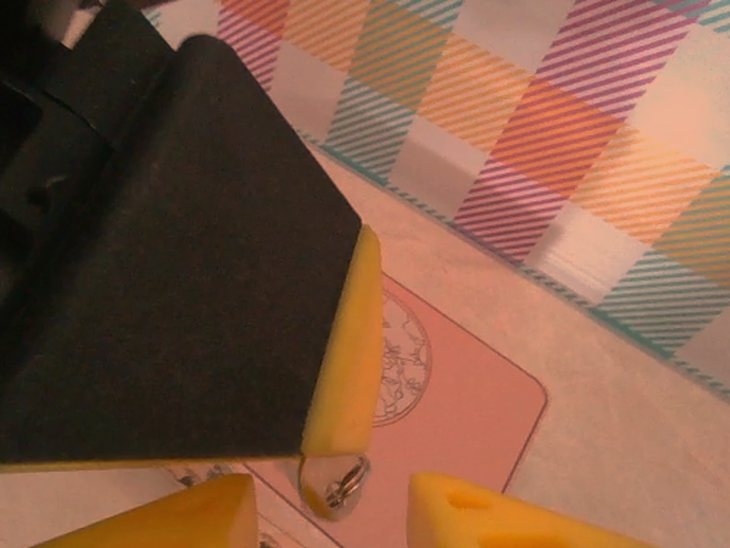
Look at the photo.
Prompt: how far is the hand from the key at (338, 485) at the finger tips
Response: 0.3 inches

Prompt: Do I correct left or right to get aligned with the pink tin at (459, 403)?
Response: right

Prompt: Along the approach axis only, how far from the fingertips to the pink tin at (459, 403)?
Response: 8.0 inches

